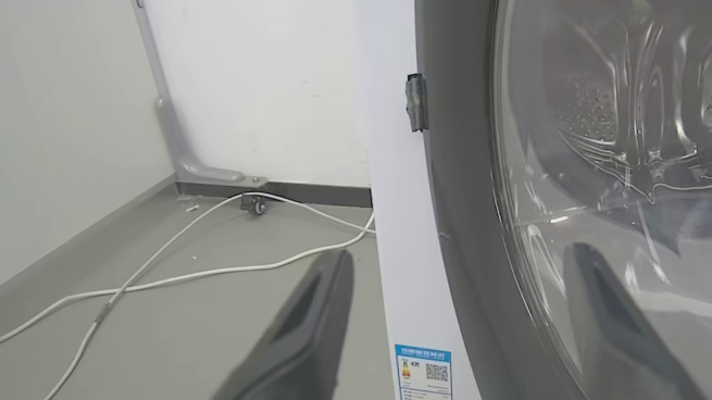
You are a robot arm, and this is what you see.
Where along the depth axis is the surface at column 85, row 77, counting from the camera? Estimated at 111.9 cm.
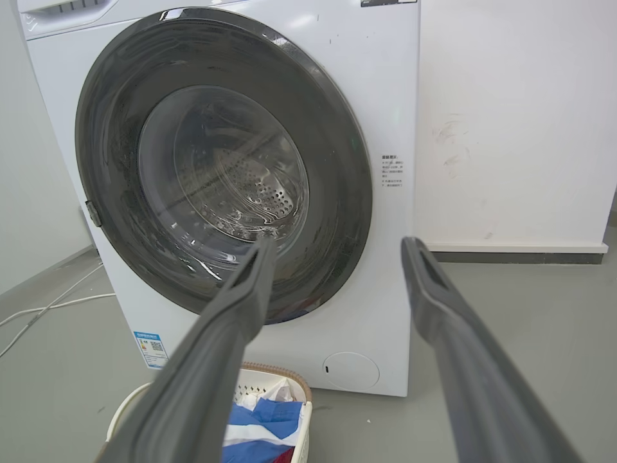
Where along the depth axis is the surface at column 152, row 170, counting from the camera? Estimated at 57.7 cm.
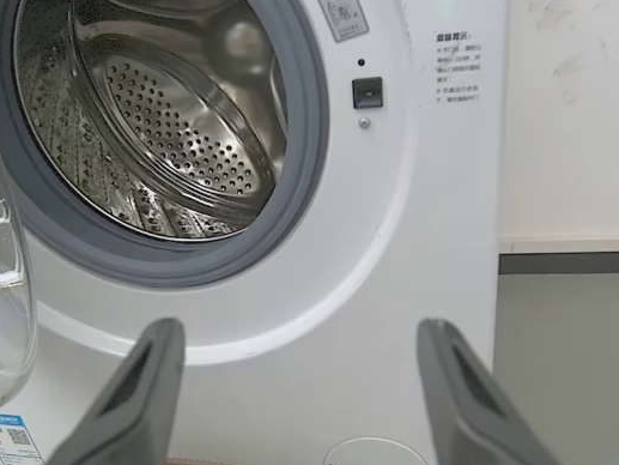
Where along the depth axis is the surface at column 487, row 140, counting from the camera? Estimated at 43.8 cm.
